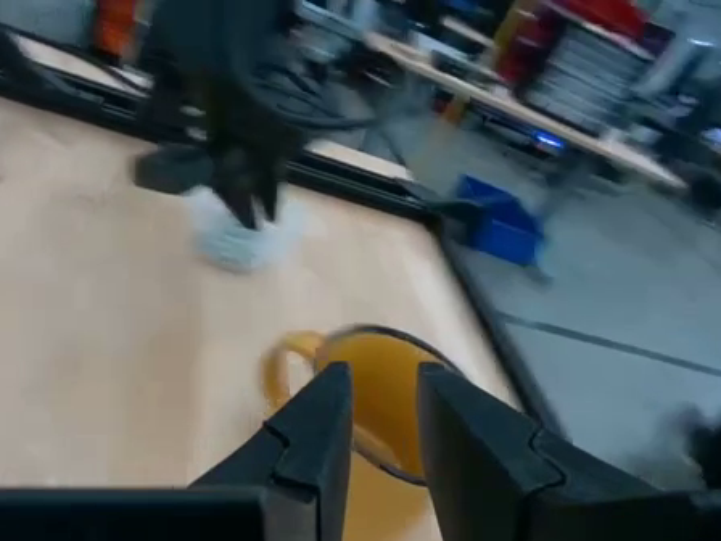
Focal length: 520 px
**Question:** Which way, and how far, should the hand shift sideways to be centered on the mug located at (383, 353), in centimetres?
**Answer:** Right: 2.2 centimetres.

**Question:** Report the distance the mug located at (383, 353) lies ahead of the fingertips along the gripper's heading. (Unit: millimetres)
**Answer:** 202 millimetres.

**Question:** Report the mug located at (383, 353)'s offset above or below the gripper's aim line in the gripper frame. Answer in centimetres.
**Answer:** Down: 9.7 centimetres.

